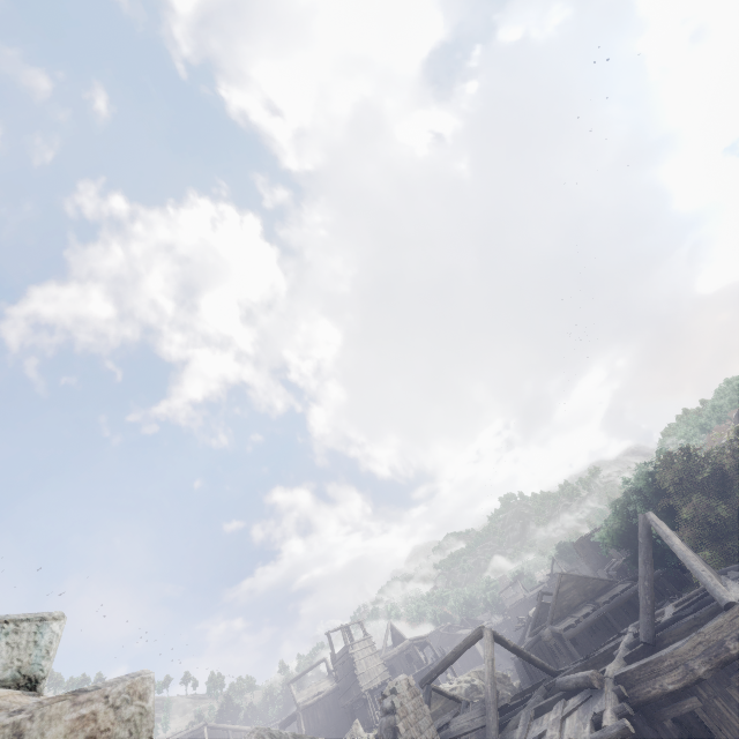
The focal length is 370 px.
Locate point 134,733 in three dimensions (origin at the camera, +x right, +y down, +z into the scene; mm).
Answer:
(-991, 1536, 1558)

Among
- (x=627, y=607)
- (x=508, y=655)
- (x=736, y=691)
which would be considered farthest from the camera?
(x=508, y=655)

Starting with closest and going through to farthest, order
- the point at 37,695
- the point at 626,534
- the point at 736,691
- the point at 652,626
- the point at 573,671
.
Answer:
the point at 37,695 < the point at 736,691 < the point at 652,626 < the point at 573,671 < the point at 626,534

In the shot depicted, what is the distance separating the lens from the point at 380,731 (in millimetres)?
11734

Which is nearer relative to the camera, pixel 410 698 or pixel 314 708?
pixel 410 698

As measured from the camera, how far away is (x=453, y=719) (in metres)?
15.5

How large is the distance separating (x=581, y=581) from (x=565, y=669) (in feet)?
76.9

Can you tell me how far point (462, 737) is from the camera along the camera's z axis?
1455 centimetres

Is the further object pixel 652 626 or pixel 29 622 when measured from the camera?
pixel 652 626

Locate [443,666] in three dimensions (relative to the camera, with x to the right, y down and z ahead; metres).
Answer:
(3.80, 15.16, 18.84)

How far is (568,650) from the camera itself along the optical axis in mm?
33250

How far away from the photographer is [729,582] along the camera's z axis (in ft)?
44.3

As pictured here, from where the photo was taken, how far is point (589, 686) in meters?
11.6

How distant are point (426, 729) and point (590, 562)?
251 feet

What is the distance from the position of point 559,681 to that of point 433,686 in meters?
7.67

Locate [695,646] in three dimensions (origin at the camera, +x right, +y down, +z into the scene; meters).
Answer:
(9.50, 8.05, 10.76)

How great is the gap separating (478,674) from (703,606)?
3118 cm

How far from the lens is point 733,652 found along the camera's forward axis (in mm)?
10203

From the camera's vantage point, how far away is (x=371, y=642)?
38.0 m

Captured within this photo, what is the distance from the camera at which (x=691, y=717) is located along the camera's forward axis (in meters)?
14.6

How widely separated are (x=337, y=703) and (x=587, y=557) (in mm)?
56552

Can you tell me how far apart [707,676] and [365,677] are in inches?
1315

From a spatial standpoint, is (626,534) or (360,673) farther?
(626,534)
